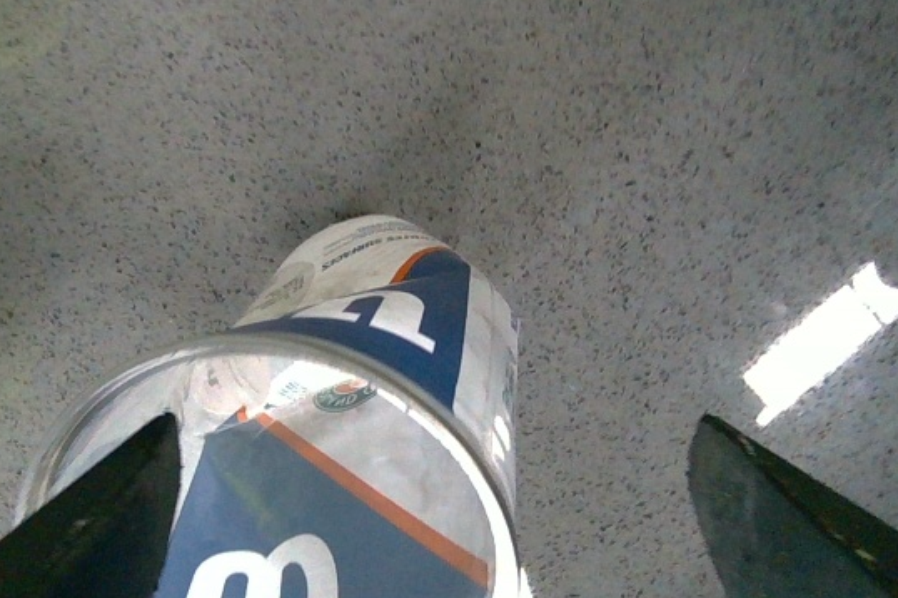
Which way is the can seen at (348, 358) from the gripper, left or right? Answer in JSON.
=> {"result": "left"}
